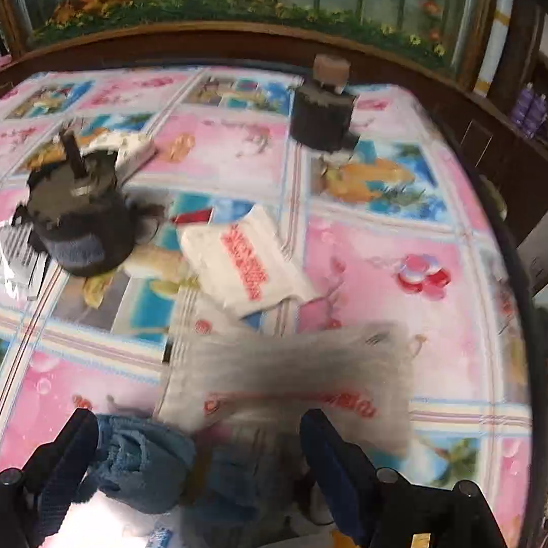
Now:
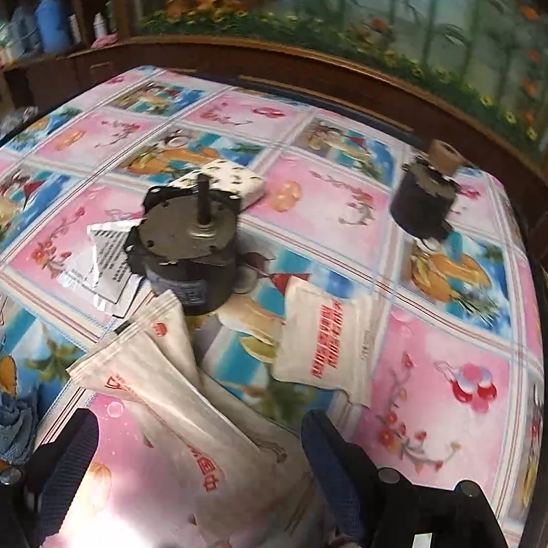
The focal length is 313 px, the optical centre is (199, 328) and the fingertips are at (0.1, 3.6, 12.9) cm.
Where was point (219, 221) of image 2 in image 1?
[96, 176]
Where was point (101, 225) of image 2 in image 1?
[5, 222]
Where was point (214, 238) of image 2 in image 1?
[93, 190]
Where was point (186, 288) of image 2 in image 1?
[80, 246]
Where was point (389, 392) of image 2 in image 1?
[325, 299]
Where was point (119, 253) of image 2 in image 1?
[23, 240]
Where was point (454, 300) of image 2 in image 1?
[376, 200]
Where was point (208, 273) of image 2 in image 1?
[95, 225]
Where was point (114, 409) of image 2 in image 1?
[43, 386]
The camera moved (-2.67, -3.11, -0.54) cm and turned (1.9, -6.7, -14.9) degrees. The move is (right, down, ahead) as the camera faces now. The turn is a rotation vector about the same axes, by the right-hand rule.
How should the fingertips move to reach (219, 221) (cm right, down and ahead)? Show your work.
Same point in image 1: (96, 176)
Lens distortion: too large to triangulate
Estimated depth ≈ 17.0 cm
Right of the camera ≈ 1.1 cm
Down from the camera ≈ -6.0 cm
Offset = (right, down, depth) − fingertips = (1.1, -6.0, 17.0) − (0.1, 3.6, 12.9) = (1.0, -9.6, 4.1) cm
Is that point where the fingertips would close? no
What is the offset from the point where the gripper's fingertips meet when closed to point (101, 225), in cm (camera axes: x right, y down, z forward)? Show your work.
Same point in image 1: (5, 222)
Lens distortion: too large to triangulate
Estimated depth ≈ 23.6 cm
Right of the camera ≈ -8.0 cm
Down from the camera ≈ -8.4 cm
Offset = (right, down, depth) − fingertips = (-8.0, -8.4, 23.6) − (0.1, 3.6, 12.9) = (-8.1, -12.0, 10.7) cm
Is that point where the fingertips would close? no
